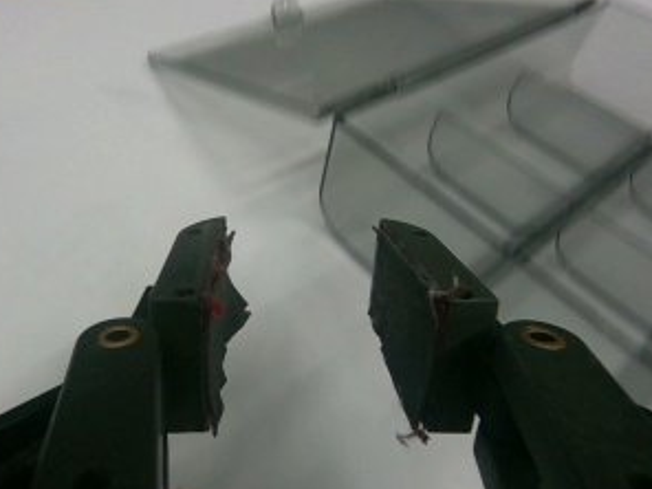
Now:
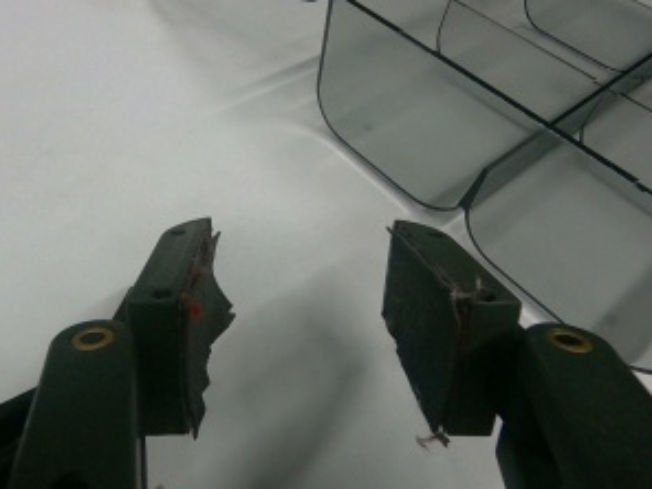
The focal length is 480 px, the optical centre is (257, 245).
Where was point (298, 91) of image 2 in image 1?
[301, 188]
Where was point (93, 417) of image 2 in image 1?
on the gripper
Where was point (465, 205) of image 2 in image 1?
hidden
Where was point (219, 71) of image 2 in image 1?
[229, 167]
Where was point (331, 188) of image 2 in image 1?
[329, 287]
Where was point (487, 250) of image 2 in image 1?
hidden
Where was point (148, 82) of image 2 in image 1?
[165, 176]
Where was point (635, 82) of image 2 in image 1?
[605, 189]
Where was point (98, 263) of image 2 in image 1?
hidden
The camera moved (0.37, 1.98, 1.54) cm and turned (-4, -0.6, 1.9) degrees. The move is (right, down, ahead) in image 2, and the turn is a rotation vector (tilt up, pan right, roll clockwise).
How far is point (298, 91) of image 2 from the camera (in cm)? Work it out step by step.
Match in image 1: (301, 188)
Lens distortion: small
With the camera's turn undone = (301, 188) rotated by (4, 0.6, -1.9) degrees = (304, 152)
Shift in y = 152 − 91 = 61 px
Pixels from centre = 152 − 245 = -93 px
Depth = (focal length × move down − pixels from centre × move ahead) / shift = (480 × 1.98 − (-93) × 1.54) / 61 = (950.4 − (-143.22)) / 61 = 1093.62 / 61 = 17.9 cm
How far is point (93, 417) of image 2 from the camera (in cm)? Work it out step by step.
Match in image 1: it moves with the camera, so can't triangulate
Estimated depth ≈ 5.4 cm
